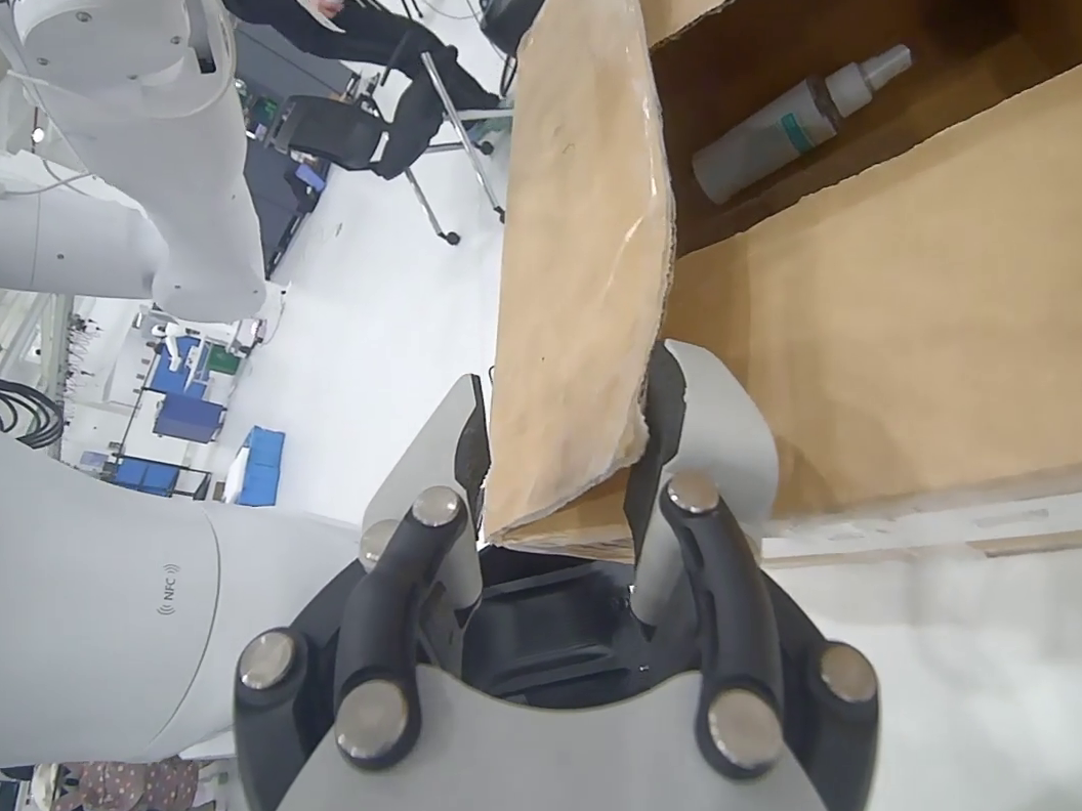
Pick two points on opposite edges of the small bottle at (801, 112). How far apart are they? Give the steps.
Actual size ≈ 3.5 cm
Edge pixels: (787, 91), (821, 143)
Size in the image = √((821 - 787)² + (143 - 91)²) = 62 px
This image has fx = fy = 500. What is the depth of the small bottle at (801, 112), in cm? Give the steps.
Depth = focal length · actual size / size in the image = 500 · 3.5 / 62 = 28.2 cm
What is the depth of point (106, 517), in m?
0.359
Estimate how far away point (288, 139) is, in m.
1.695
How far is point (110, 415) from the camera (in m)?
4.167
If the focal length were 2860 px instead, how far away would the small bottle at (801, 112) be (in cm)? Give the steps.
Depth = focal length · actual size / size in the image = 2860 · 3.5 / 62 = 161.5 cm
